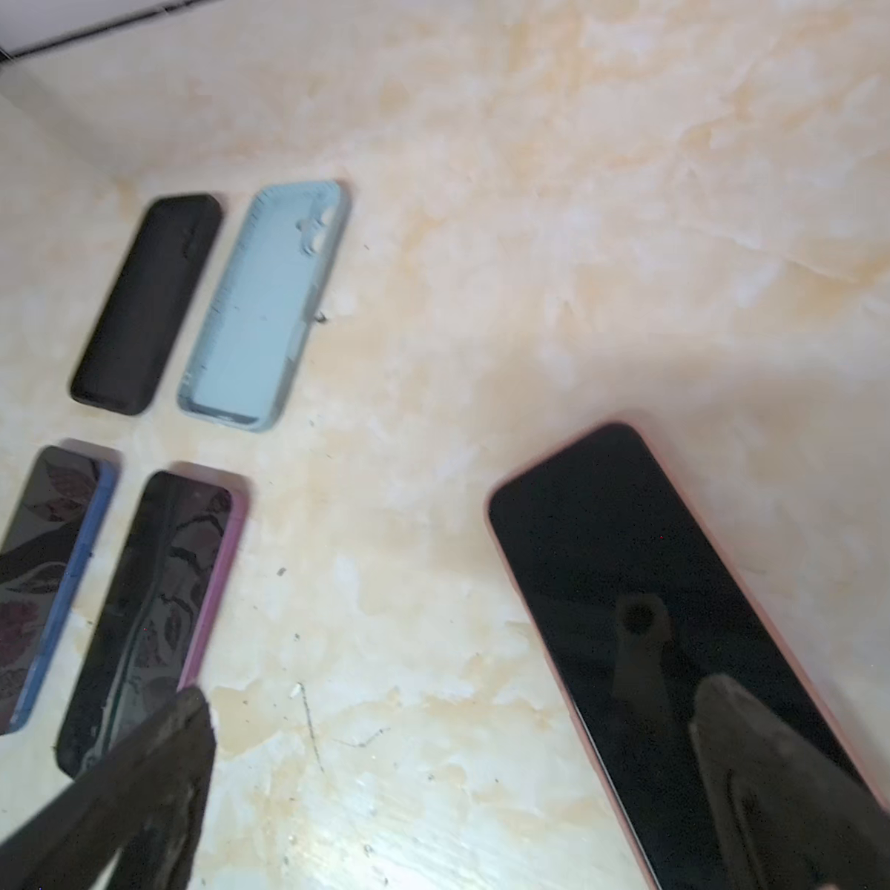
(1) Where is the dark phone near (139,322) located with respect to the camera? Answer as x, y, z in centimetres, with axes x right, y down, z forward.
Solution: (-21.1, -6.3, 33.7)
